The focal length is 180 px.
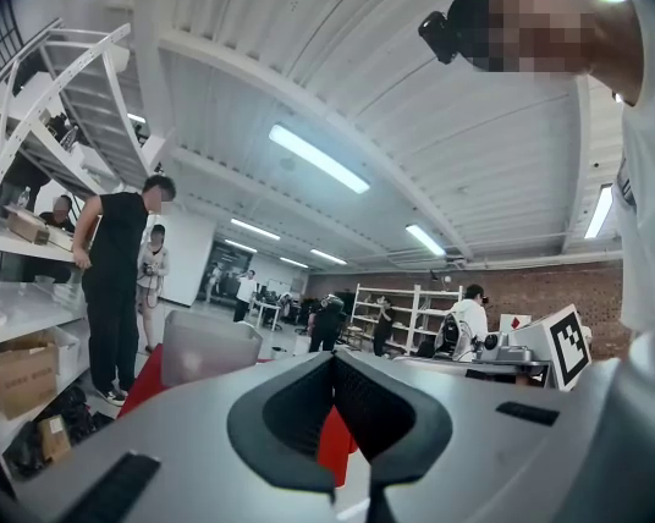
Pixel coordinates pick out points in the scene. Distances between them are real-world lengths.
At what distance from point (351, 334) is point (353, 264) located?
2.068 meters

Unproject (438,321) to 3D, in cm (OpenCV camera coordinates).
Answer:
(262.1, 145.0, 387.9)

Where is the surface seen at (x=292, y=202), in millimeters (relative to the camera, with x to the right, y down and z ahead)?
(-684, -1157, 3483)

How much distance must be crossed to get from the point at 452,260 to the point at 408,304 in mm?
1541

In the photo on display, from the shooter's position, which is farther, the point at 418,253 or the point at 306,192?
the point at 418,253

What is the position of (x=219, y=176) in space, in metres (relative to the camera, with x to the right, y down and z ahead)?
(-1.853, -1.446, 2.750)

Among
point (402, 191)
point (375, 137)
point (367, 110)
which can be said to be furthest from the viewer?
point (402, 191)

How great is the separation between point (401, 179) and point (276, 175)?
195.8cm

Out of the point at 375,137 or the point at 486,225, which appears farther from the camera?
the point at 486,225

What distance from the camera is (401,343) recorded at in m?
4.135

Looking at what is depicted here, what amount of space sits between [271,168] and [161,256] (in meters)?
2.032

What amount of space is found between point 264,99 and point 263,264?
15.596ft

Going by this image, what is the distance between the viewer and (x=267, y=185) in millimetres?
3170

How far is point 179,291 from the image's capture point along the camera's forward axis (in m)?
4.924

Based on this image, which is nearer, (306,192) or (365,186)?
(365,186)

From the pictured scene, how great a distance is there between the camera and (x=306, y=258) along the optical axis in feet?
18.913

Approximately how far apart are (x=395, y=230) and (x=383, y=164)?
2.031m

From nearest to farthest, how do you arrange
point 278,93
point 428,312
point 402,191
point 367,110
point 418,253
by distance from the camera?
point 278,93, point 367,110, point 402,191, point 428,312, point 418,253

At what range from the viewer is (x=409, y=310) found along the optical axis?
160.88 inches

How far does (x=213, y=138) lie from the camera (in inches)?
85.39

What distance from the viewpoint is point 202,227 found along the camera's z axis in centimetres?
532.9

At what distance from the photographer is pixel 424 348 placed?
2889 millimetres

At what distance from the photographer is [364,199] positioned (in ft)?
9.691
